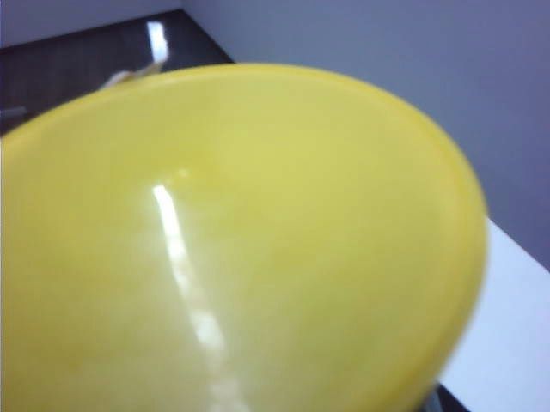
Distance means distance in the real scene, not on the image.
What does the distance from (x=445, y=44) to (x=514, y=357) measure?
0.667 metres

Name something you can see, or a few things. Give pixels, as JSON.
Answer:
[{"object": "blurred lid", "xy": [233, 241]}]

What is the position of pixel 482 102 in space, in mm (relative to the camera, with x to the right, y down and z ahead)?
(368, -186, 713)

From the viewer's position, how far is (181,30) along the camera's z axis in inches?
114.19

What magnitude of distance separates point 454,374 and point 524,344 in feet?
0.166

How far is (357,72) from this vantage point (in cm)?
105.6

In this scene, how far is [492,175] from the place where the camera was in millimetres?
753

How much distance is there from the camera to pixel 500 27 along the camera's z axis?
628mm

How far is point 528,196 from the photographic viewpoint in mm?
697

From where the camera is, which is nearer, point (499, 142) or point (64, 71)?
point (499, 142)

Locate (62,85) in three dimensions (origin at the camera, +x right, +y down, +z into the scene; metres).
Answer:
(-1.310, -0.719, 2.364)

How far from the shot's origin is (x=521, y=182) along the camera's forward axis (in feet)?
2.296

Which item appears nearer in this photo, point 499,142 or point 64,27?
point 499,142

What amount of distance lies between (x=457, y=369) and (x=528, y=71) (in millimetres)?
562

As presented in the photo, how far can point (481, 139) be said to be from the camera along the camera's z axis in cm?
74.5

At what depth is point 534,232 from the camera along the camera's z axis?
2.336 feet

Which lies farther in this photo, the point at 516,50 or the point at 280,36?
the point at 280,36

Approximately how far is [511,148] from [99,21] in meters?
3.186
